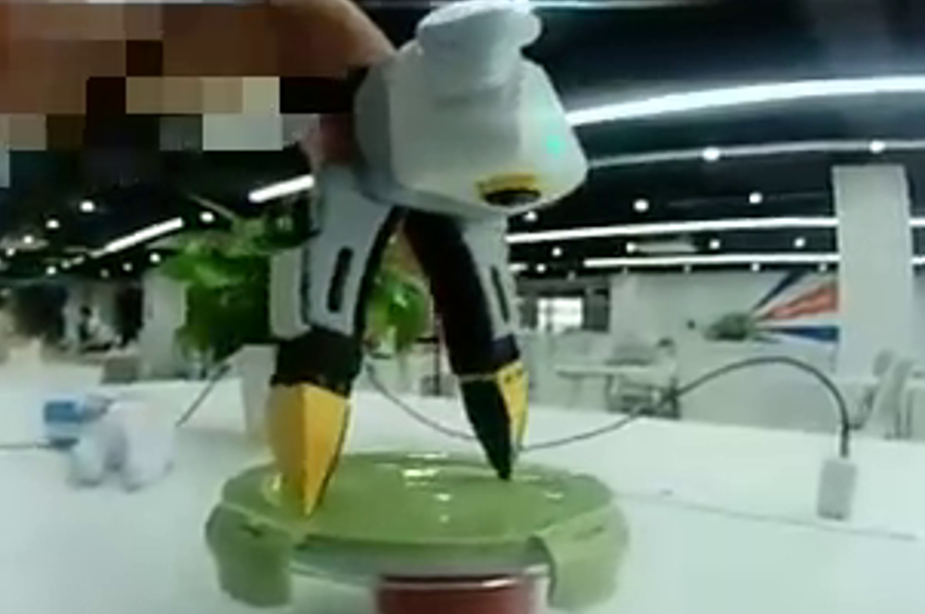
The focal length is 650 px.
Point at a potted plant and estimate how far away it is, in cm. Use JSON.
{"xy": [219, 265], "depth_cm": 69.1}
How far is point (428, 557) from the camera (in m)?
0.205
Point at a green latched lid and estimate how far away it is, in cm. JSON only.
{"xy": [404, 514], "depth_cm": 24.2}
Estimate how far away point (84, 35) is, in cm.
20.7
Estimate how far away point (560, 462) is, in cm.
73.5
